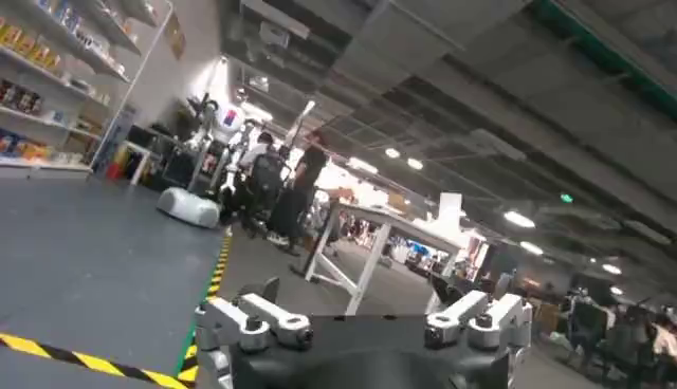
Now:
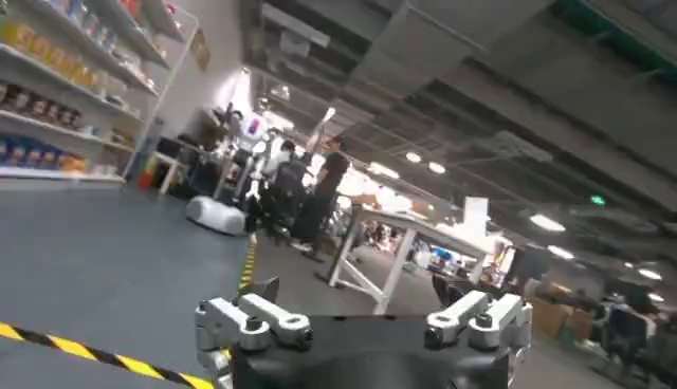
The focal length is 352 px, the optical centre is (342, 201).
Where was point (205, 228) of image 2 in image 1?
[178, 221]
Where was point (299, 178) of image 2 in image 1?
[277, 171]
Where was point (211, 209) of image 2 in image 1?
[184, 201]
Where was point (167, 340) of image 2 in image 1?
[131, 336]
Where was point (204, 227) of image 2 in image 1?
[177, 219]
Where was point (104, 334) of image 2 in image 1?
[60, 330]
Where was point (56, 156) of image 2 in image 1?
[14, 142]
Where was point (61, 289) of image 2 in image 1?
[14, 283]
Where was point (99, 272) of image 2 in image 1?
[59, 265]
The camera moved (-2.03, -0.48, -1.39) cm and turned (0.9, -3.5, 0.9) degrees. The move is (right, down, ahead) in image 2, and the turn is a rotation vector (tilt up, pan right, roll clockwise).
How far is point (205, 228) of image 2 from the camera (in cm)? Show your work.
Match in image 1: (178, 221)
Lens distortion: small
Corrected for the turn = (178, 221) rotated by (-0.9, 3.5, -0.9) degrees = (204, 228)
Shift in x = 204 − 205 = -1 px, too small to triangulate
Depth ≈ 389.7 cm
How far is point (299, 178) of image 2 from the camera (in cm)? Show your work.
Match in image 1: (277, 171)
Lens distortion: small
Corrected for the turn = (277, 171) rotated by (-0.9, 3.5, -0.9) degrees = (299, 178)
Shift in x = 299 − 299 = 0 px, too small to triangulate
Depth ≈ 484.6 cm
